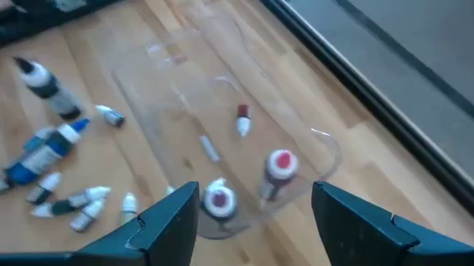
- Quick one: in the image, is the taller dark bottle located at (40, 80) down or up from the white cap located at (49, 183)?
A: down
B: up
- B
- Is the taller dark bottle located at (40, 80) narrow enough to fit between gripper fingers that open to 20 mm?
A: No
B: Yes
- A
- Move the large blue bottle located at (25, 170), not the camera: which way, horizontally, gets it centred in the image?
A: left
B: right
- B
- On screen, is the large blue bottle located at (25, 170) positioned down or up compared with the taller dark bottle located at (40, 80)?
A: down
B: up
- A
